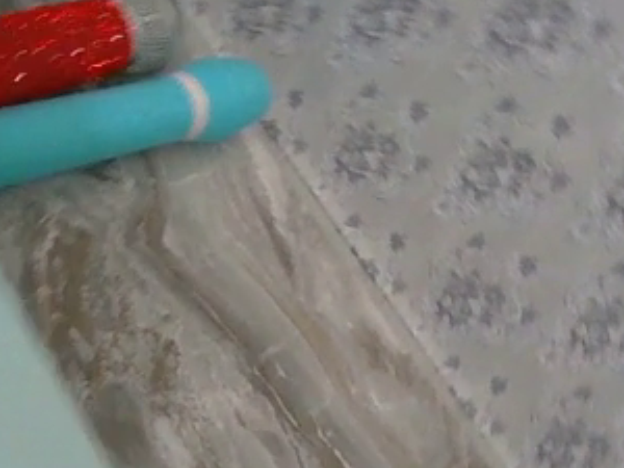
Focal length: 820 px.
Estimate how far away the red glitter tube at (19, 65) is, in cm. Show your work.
Actual size ≈ 3.9 cm
Opposite edges: (8, 14), (28, 101)
Size in pixels = √((28 − 8)² + (101 − 14)²) = 89 px
Distance from the camera = focal length × actual size / size in pixels = 820 × 3.9 / 89 = 35.9 cm
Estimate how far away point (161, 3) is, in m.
0.427
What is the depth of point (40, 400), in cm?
17.7
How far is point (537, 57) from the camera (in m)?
0.452
